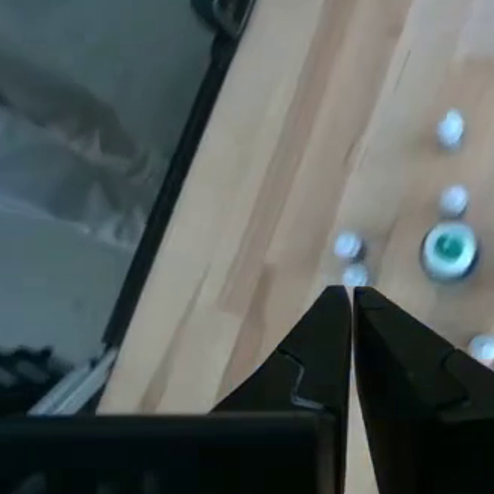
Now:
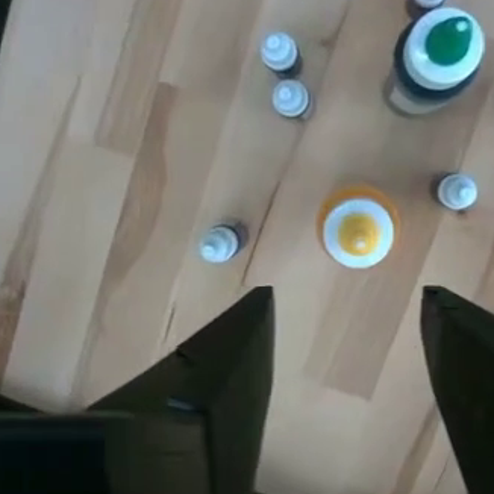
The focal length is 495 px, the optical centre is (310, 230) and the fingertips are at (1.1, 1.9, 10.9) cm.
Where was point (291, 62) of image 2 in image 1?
[355, 253]
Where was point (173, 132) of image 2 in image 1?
[272, 300]
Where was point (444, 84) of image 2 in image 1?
[450, 273]
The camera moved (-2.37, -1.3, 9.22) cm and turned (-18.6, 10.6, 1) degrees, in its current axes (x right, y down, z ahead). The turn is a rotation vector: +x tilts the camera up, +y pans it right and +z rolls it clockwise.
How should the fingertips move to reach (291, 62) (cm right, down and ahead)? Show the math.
Same point in image 1: (355, 253)
Lens distortion: small
With the camera's turn undone = (355, 253) rotated by (18.6, -10.6, -1) degrees = (261, 88)
Parallax in x = 261 - 291 = -30 px
Pixels from centre = 261 - 310 = -49 px
Depth = (focal length * move right - pixels from centre * move ahead) / parallax = (495 * (-2.37) - (-49) * 9.22) / (-30) = (-1173.15 - (-451.78)) / (-30) = -721.37 / (-30) = 24.0 cm
Right of the camera = (x - centre x) * depth / focal length = (291 - 310) * 24.0 / 495 = -0.9 cm
Down from the camera = (y - centre y) * depth / focal length = (62 - 230) * 24.0 / 495 = -8.1 cm
Offset = (right, down, depth) - fingertips = (-0.9, -8.1, 24.0) - (1.1, 1.9, 10.9) = (-2.0, -10.0, 13.1) cm
Between the fingers? no
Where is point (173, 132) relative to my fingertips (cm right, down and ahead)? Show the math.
Same point in image 1: (272, 300)
Lens distortion: small
With the camera's turn undone = (272, 300) rotated by (18.6, -10.6, -1) degrees = (176, 138)
Parallax in y = 138 - 132 = 6 px, too small to triangulate
Estimated depth ≈ 28.1 cm
Right of the camera = (x - centre x) * depth / focal length = (173 - 310) * 28.1 / 495 = -7.8 cm
Down from the camera = (y - centre y) * depth / focal length = (132 - 230) * 28.1 / 495 = -5.6 cm
Offset = (right, down, depth) - fingertips = (-7.8, -5.6, 28.1) - (1.1, 1.9, 10.9) = (-8.9, -7.5, 17.2) cm
Between the fingers? no
